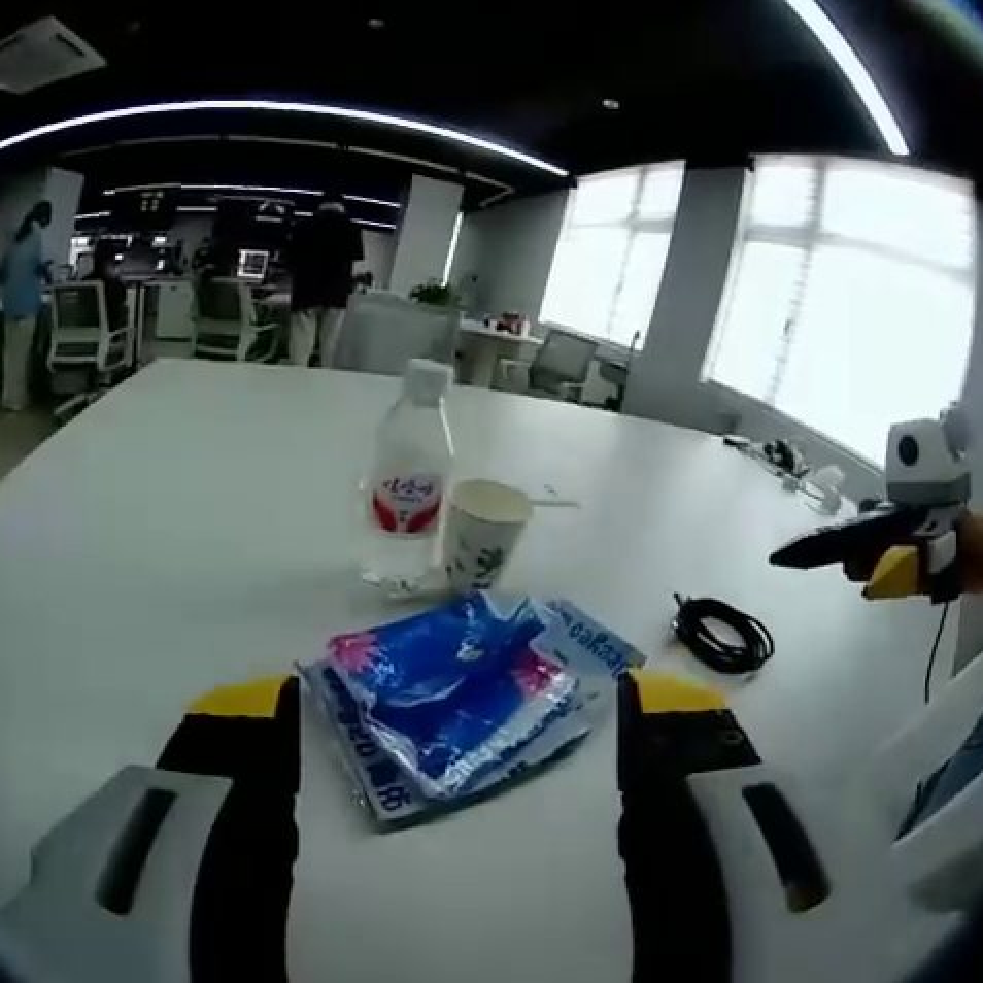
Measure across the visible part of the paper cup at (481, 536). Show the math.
Real size ≈ 5.4 cm
Endpoints: (445, 530), (516, 542)
Size in pixels = √((516 - 445)² + (542 - 530)²) = 72 px
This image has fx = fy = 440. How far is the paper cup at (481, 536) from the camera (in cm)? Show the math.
Distance = focal length × real size / size in pixels = 440 × 5.4 / 72 = 33.0 cm
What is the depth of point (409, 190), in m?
5.040
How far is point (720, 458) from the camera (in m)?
1.112
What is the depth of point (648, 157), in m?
2.737
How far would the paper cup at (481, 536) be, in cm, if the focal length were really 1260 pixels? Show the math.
Distance = focal length × real size / size in pixels = 1260 × 5.4 / 72 = 94.5 cm
